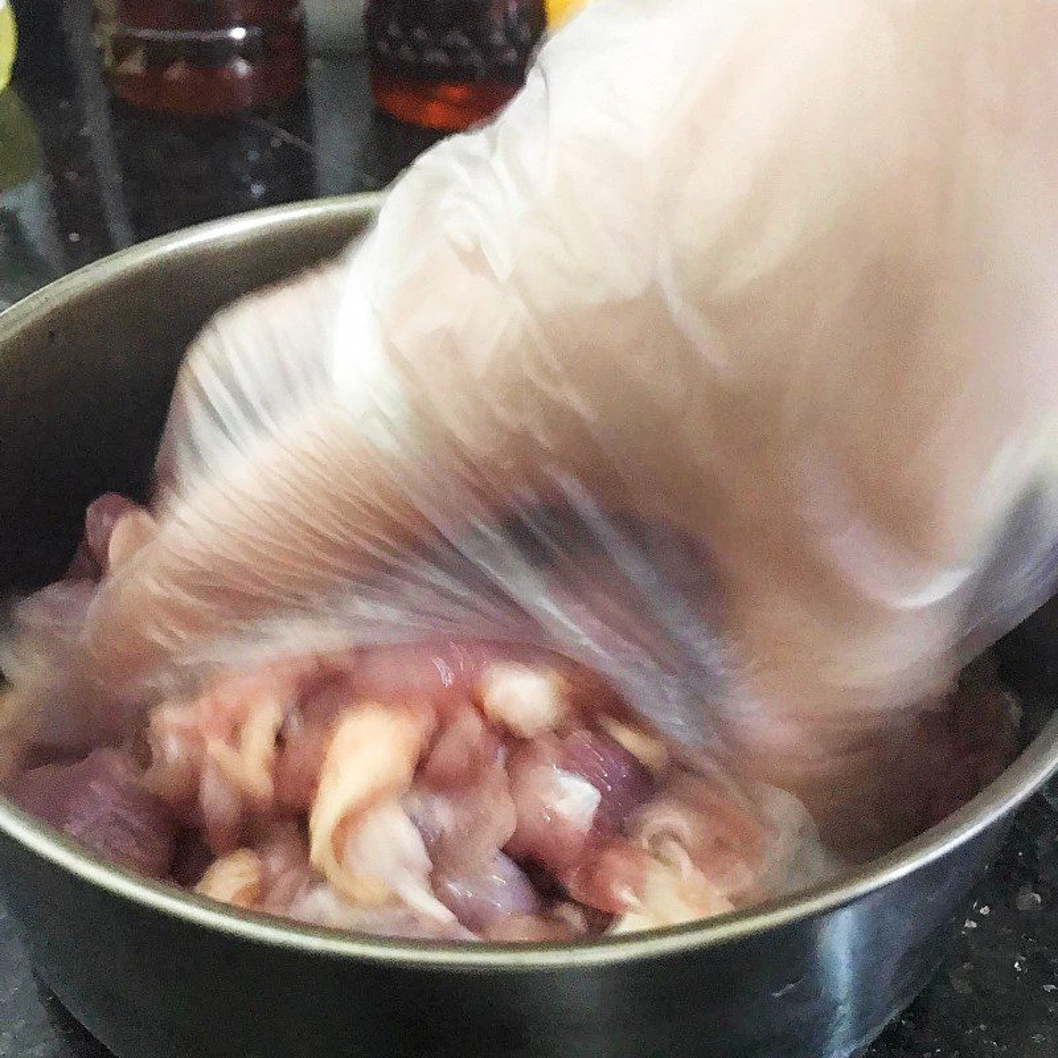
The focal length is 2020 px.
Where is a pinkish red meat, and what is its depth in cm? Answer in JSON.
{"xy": [103, 810], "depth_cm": 46.5}
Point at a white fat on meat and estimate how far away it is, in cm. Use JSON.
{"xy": [361, 790], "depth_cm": 45.5}
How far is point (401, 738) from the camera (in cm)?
46.5
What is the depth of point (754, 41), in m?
0.380
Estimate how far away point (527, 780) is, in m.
0.466
